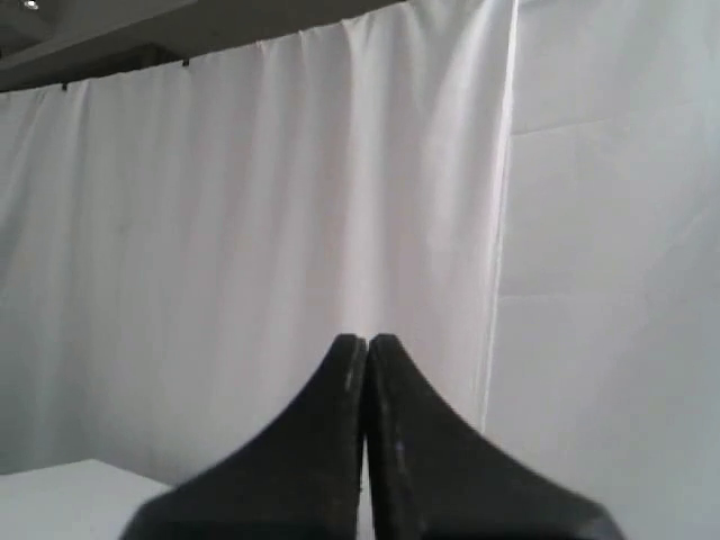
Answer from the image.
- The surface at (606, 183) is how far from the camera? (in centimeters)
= 75.8
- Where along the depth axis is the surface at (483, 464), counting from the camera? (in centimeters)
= 6.8
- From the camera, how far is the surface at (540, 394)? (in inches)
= 30.7
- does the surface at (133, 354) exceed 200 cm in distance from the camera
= nope
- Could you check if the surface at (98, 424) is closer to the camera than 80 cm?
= nope
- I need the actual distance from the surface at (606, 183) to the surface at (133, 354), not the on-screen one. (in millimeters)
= 970
